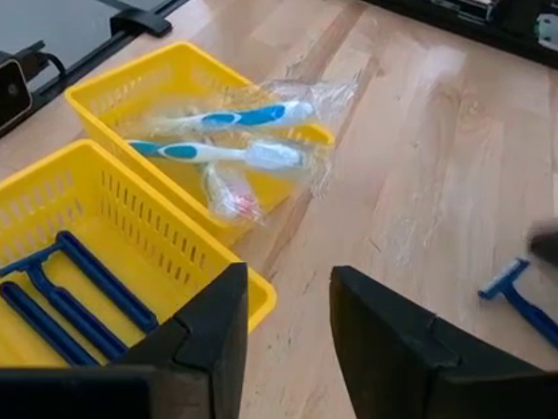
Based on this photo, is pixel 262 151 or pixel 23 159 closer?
pixel 262 151

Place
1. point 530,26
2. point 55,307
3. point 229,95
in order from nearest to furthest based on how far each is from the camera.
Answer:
1. point 55,307
2. point 229,95
3. point 530,26

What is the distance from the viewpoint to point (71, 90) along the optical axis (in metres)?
0.276

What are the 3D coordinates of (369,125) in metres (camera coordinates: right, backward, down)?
(0.083, -0.409, -0.079)

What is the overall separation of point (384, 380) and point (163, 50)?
0.310m

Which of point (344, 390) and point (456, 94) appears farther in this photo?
point (456, 94)

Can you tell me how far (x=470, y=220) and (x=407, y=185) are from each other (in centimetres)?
5.5

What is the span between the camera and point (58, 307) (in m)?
0.237

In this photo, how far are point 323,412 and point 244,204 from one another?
4.78 inches

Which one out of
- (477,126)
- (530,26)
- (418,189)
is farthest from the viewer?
(530,26)

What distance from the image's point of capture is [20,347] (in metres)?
0.222

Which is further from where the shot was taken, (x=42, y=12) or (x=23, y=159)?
(x=42, y=12)

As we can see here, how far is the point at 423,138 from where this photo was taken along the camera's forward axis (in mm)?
411

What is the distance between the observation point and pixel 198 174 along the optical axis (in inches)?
10.68

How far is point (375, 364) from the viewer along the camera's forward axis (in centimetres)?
7.8

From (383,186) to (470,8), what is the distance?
1.164ft

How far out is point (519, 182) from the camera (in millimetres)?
397

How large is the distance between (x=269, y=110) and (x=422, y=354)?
203 mm

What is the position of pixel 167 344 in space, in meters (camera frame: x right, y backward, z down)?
(-0.017, -0.064, 0.020)

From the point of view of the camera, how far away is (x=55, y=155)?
23.8 cm

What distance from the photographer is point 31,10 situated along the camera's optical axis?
1.838m

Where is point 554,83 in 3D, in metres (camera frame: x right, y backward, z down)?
(0.319, -0.524, -0.147)

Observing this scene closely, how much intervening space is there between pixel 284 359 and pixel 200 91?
0.693 ft
